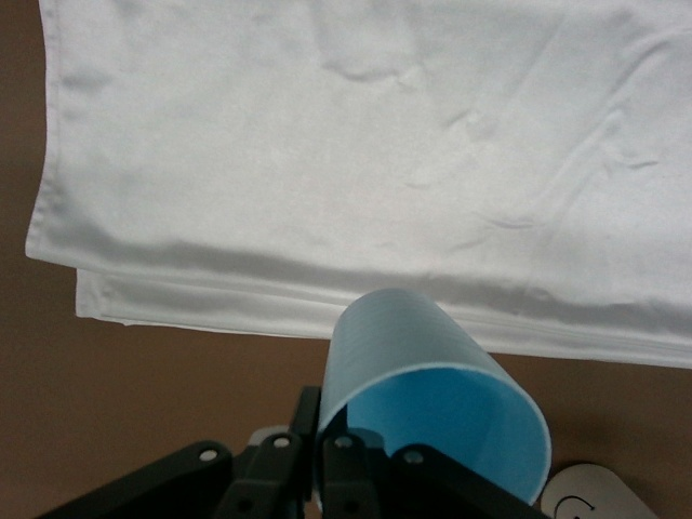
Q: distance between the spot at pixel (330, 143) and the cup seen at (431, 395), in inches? 9.3in
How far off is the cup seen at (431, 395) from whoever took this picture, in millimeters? 198mm
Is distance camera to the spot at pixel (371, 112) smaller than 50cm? Yes
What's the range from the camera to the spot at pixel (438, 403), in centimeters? 19.2cm
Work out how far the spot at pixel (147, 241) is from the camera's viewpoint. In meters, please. 0.365m
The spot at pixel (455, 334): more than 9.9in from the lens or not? No
